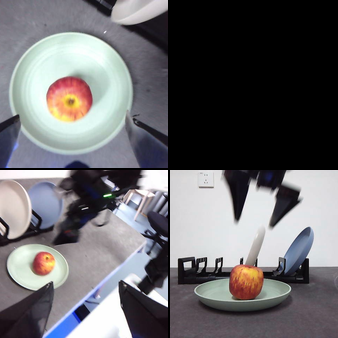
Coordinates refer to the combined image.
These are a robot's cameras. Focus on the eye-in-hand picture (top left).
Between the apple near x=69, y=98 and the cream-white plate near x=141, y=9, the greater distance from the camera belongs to the apple.
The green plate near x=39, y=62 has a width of 20.3 centimeters.
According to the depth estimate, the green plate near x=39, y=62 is 29.3 centimeters from the camera.
